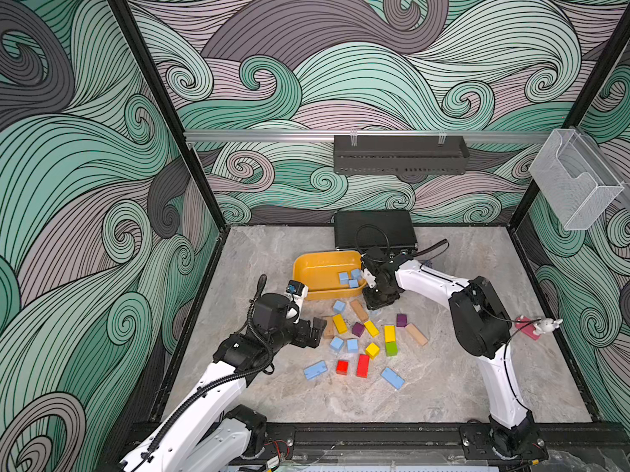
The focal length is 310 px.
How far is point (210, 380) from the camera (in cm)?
49.9
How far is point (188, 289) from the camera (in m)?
1.043
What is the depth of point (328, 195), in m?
1.180
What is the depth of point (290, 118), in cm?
94.9
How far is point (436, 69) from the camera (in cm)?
83.8
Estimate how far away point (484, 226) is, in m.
1.249
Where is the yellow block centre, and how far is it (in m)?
(369, 325), 0.950 m
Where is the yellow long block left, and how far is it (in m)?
(340, 325), 0.952 m
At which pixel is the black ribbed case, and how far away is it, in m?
(376, 233), 0.949 m
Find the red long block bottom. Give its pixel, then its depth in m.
(363, 363), 0.879 m
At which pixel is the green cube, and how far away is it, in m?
(391, 348), 0.903 m
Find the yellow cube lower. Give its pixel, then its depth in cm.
(373, 350), 88.4 cm
